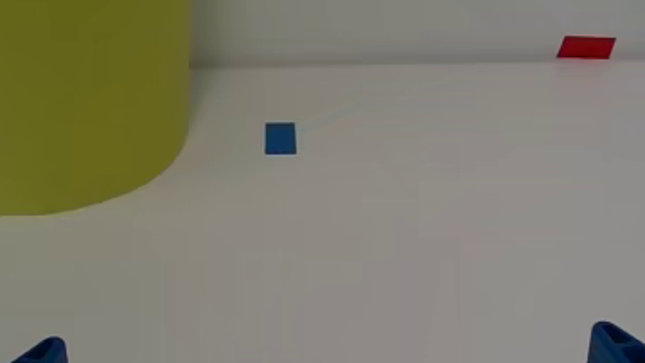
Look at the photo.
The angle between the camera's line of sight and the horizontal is 34 deg.
